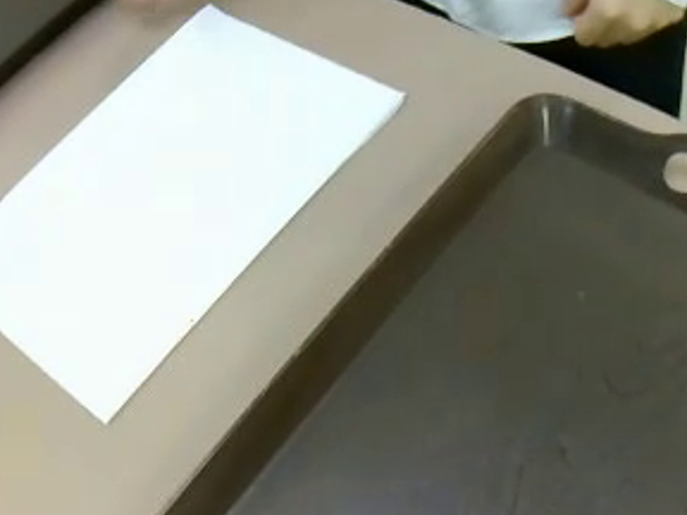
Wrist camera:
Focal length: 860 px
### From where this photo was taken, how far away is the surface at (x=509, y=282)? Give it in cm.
49.0 centimetres

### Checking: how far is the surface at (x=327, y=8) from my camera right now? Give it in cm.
66.9 centimetres

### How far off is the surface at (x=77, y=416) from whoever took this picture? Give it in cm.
50.8 centimetres

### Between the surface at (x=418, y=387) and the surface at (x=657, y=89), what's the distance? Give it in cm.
60.2 centimetres

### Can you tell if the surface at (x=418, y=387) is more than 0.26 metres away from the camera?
Yes

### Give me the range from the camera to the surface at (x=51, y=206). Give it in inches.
24.0 inches

